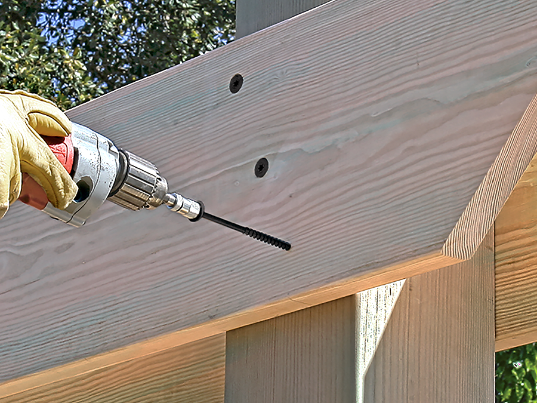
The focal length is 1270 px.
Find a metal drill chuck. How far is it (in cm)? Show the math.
Location: (138, 183)
Endpoints: (119, 150), (156, 207)
Span in pixels = √((156 - 119)² + (207 - 150)²) = 68 px
Real span ≈ 6.0 cm
Depth = focal length × real span / span in pixels = 1270 × 6.0 / 68 = 112.1 cm
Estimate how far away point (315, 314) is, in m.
1.172
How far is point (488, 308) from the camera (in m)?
1.262
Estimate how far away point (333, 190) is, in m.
1.124
